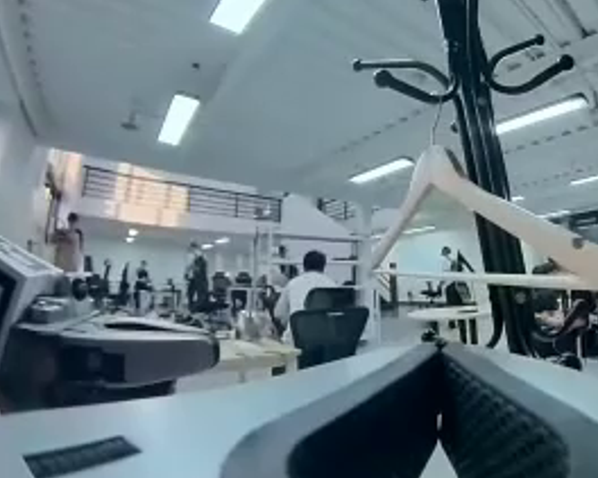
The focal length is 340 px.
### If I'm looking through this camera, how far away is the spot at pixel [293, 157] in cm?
501 centimeters.

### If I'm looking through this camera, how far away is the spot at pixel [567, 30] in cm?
172 centimeters.

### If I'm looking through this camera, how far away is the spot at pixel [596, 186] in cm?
348 centimeters.

